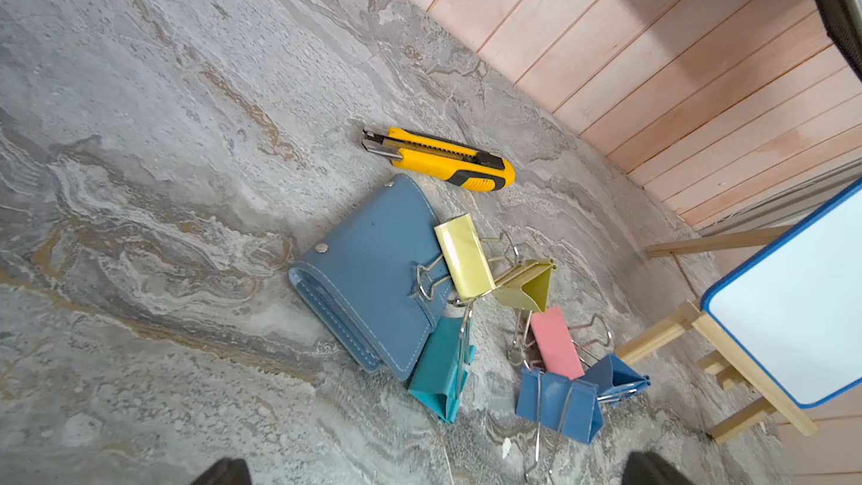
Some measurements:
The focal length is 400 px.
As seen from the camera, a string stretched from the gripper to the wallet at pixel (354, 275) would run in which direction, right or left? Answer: left
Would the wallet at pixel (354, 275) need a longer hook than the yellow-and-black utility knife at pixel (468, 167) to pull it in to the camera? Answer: no
